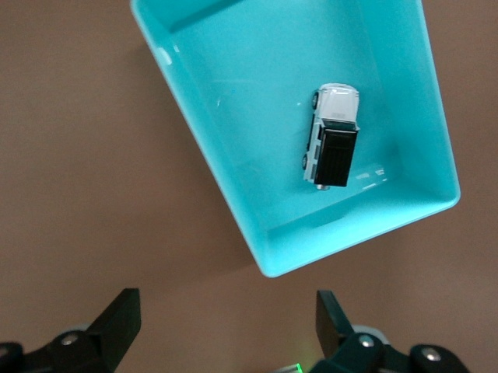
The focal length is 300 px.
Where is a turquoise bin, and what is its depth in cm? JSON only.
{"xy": [243, 64], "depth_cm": 36.8}
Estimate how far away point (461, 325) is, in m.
0.518
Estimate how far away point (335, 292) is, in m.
0.483
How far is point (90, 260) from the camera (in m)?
0.440
